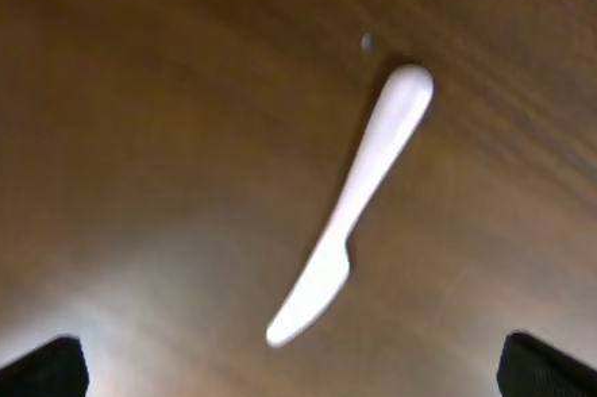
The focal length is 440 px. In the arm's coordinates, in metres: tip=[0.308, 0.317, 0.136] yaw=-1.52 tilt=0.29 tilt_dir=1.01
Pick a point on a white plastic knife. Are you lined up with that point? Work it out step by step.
White plastic knife: at (351, 203)
Spot straight below the gripper: (359, 193)
Offset right in the image: about -0.003 m
Offset up in the image: about -0.006 m
Image right, in the arm's axes = (cos(yaw), sin(yaw)) = (cos(-1.52), sin(-1.52)) = (0.051, -0.999)
Image up, in the arm's axes = (-sin(yaw), cos(yaw)) = (0.999, 0.051)
Move = offset right * image right + offset up * image up = -0.003 * (0.051, -0.999) + (-0.006) * (0.999, 0.051) = (-0.006, 0.003) m
Target = tip + move = (0.308, 0.317) + (-0.006, 0.003) = (0.302, 0.320) m
Distance to move = sqrt((-0.006)^2 + 0.003^2) = 0.007 m
Lined up (within 0.02 m)? 0.007 < 0.02, so yes
